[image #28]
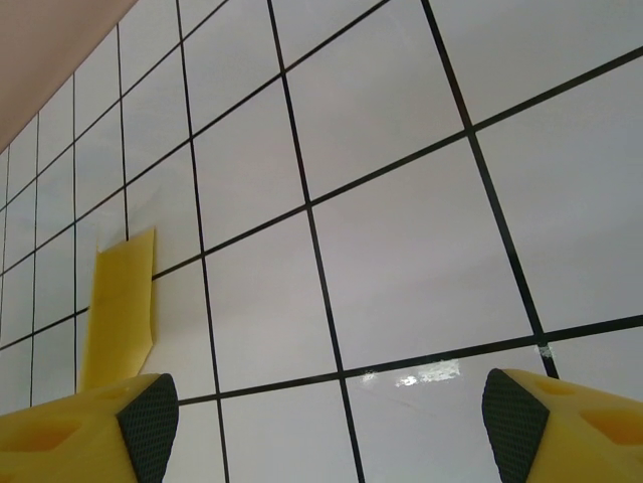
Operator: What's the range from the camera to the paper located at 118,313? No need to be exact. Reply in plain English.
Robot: About 14 in from the camera.
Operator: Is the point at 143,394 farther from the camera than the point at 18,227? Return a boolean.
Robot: False
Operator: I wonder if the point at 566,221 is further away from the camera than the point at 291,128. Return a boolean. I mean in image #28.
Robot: False
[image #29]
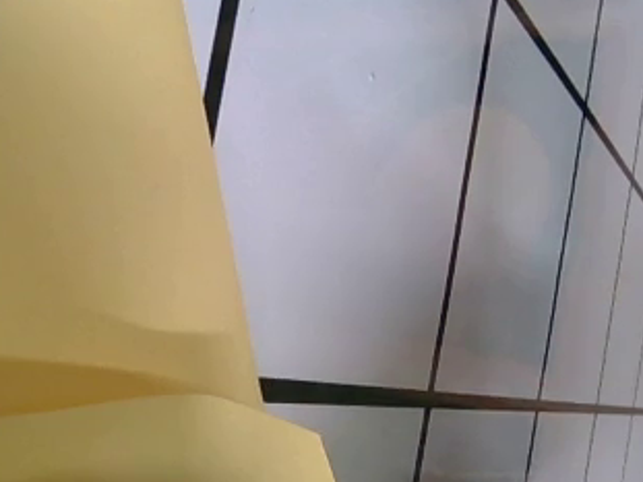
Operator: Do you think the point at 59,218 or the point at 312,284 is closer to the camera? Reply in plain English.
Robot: It's the point at 59,218.
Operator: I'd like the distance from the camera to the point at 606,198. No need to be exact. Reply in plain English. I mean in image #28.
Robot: Around 6 in.
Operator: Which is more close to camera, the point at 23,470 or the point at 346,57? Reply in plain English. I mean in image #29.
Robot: The closer one is the point at 23,470.
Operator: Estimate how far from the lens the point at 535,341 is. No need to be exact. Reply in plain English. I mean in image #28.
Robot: Approximately 6 in.
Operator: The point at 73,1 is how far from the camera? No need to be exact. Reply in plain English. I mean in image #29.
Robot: Looks like 3 in.
